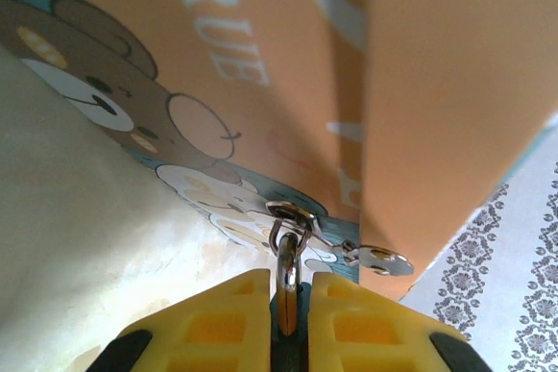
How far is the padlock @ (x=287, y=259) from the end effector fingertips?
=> It measures 0.014 meters.
